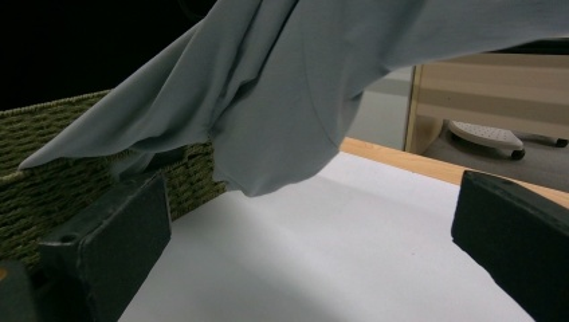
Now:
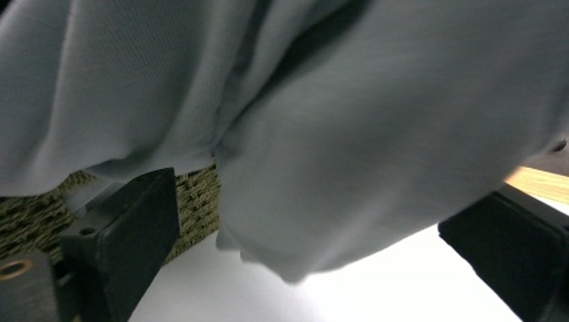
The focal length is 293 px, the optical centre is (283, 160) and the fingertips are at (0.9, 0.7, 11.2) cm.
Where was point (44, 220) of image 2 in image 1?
[97, 180]
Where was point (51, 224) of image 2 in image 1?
[100, 183]
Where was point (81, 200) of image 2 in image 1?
[119, 169]
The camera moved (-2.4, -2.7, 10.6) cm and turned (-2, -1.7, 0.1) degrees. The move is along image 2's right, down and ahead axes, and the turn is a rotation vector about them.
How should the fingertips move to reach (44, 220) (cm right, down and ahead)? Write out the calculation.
In image 1: (97, 180)
Lens distortion: small
With the camera's turn undone = (97, 180) rotated by (2, 1.7, -0.1) degrees = (109, 170)
Parallax in x = 109 − 44 = 65 px
Pixels from centre = 109 − 283 = -174 px
Depth = (focal length × move right − pixels from centre × move ahead) / parallax = (293 × (-2.4) − (-174) × 10.6) / 65 = (-703.2 − (-1844.4)) / 65 = 1141.2 / 65 = 17.6 cm
Right of the camera ≈ -14.6 cm
Down from the camera ≈ 3.6 cm
Offset = (right, down, depth) − fingertips = (-14.6, 3.6, 17.6) − (0.9, 0.7, 11.2) = (-15.5, 2.9, 6.4) cm
Between the fingers? no
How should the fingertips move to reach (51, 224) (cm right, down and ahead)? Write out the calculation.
In image 1: (100, 183)
Lens distortion: small
With the camera's turn undone = (100, 183) rotated by (2, 1.7, -0.1) degrees = (112, 173)
Parallax in x = 112 − 51 = 61 px
Pixels from centre = 112 − 283 = -171 px
Depth = (focal length × move right − pixels from centre × move ahead) / parallax = (293 × (-2.4) − (-171) × 10.6) / 61 = (-703.2 − (-1812.6)) / 61 = 1109.4 / 61 = 18.2 cm
Right of the camera ≈ -14.6 cm
Down from the camera ≈ 4.0 cm
Offset = (right, down, depth) − fingertips = (-14.6, 4.0, 18.2) − (0.9, 0.7, 11.2) = (-15.5, 3.3, 7.0) cm
Between the fingers? no
